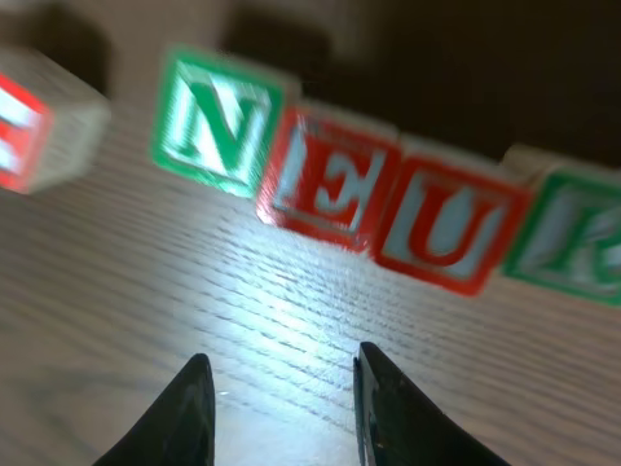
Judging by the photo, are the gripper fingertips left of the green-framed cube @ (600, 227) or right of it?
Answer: Left
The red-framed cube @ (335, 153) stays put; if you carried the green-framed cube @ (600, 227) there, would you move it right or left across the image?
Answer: Left
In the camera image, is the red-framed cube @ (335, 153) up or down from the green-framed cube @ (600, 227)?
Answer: Up
